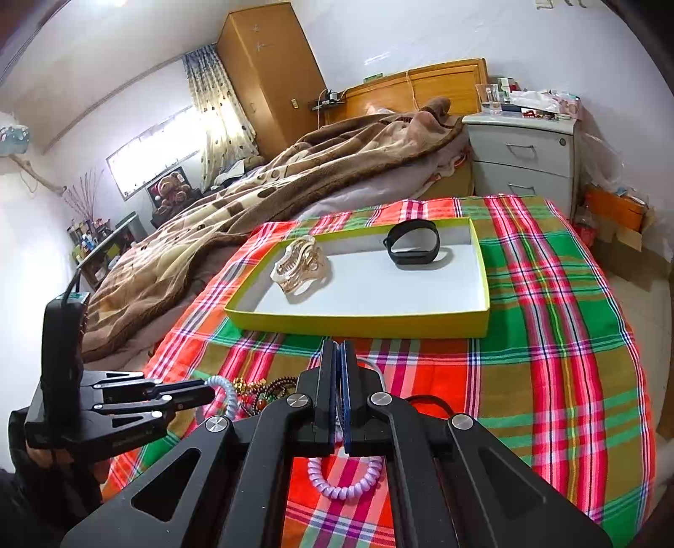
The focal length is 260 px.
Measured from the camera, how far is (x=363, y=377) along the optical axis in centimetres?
9.5

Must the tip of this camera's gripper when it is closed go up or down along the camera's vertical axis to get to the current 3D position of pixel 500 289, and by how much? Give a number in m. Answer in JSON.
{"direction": "up", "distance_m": 0.030}

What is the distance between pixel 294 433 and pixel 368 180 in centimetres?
67.7

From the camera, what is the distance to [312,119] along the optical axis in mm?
1830

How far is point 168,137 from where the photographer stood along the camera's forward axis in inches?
74.77

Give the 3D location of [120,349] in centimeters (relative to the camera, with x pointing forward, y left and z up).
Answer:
(48.4, 55.5, -17.1)

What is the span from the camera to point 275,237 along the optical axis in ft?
1.536

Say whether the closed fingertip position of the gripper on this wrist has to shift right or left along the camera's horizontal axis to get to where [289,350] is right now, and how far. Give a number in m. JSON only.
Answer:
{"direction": "left", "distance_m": 0.047}

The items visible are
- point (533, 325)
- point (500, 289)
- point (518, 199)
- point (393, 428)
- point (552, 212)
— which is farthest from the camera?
point (518, 199)

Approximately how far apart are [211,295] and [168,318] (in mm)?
249

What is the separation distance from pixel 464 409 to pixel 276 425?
144 mm

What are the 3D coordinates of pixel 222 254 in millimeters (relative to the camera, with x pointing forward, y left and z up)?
(595, 279, 70)

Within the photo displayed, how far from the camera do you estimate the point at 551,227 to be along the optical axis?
245 mm

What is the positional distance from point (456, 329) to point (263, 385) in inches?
6.95

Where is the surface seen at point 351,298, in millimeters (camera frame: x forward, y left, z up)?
(275, -18, -16)

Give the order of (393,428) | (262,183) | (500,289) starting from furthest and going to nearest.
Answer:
(262,183) > (500,289) > (393,428)

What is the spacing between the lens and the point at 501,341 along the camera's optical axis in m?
0.176

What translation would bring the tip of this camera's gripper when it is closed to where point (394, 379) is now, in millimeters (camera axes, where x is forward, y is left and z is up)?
(61, -45, -39)

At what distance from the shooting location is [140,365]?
0.493 meters

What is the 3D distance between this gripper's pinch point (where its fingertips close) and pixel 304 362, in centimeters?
10.8

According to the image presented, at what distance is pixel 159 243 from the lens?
3.686 feet

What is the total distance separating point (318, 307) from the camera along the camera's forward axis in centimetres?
28.3

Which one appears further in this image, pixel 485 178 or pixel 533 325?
pixel 485 178

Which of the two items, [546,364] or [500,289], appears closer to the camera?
[546,364]

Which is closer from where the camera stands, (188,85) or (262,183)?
(262,183)

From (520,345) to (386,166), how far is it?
607 millimetres

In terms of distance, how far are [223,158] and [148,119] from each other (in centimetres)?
98.5
